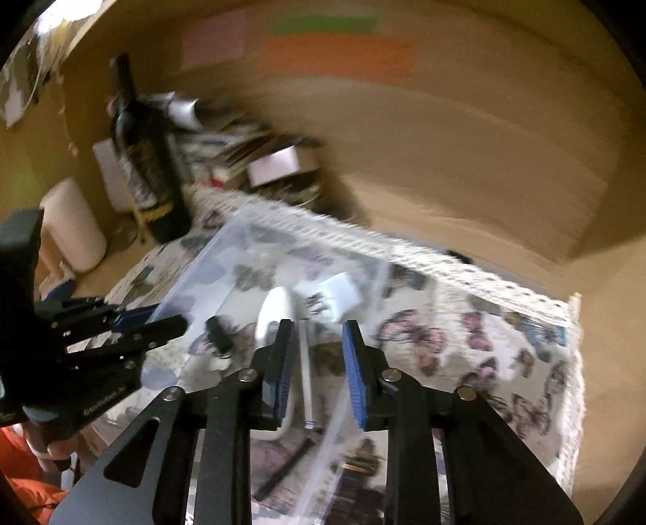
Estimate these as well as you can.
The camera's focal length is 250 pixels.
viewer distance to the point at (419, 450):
0.043 m
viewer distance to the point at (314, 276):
0.286 m
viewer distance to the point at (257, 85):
0.290 m
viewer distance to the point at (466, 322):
0.243 m
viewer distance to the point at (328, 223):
0.286 m
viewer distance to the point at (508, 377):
0.193 m
